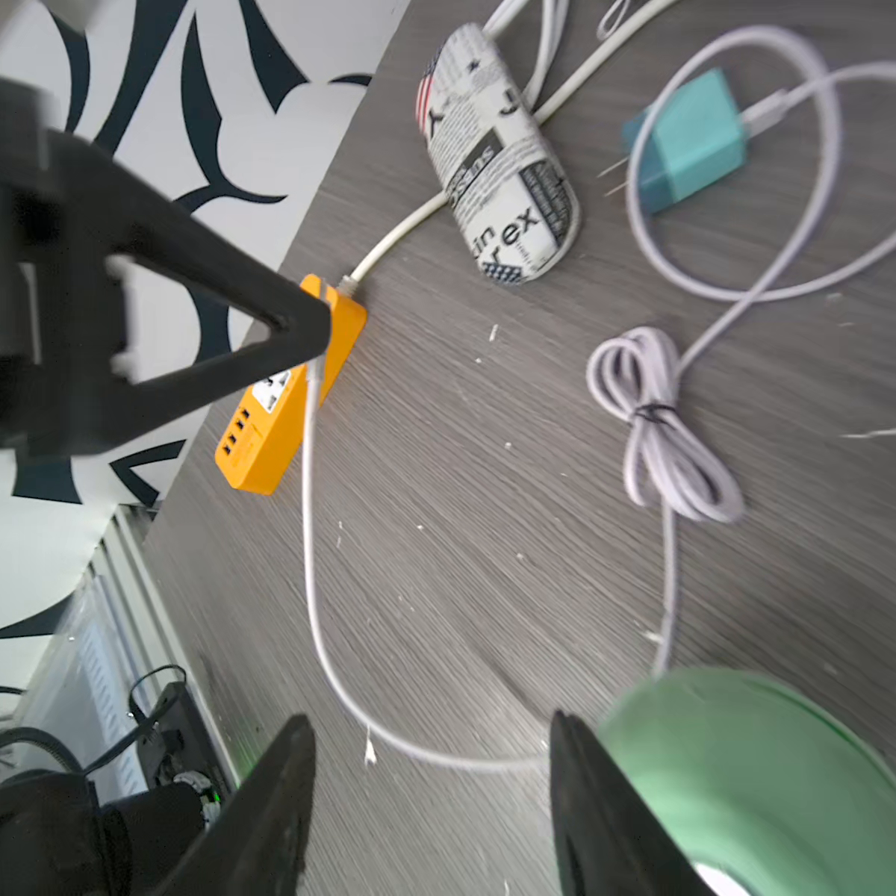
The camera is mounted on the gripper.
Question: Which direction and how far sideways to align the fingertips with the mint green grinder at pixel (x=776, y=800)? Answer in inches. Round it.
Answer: Right: 3 in

